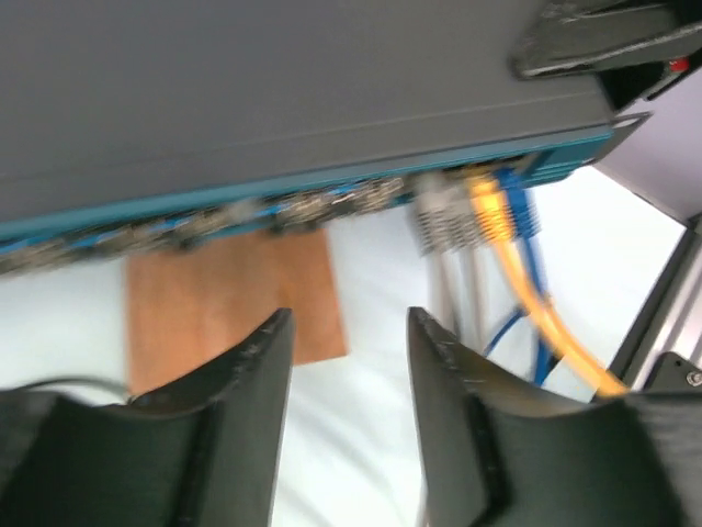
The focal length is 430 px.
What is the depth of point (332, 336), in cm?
44.9
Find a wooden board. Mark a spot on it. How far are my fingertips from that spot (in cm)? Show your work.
Where the fingertips would meet: pixel (349, 318), depth ≈ 14.9 cm
Wooden board: pixel (195, 302), depth ≈ 44.9 cm
Ahead = object depth − fingertip depth = 44.9 − 14.9 = 30.0 cm
Right of the fingertips ≈ -16.5 cm
Down from the fingertips ≈ 2.0 cm
Total distance = √(ahead² + right² + down²) = √(30.0² + (-16.5)² + 2.0²) = 34.3 cm
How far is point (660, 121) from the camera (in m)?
0.487
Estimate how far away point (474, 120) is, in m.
0.179
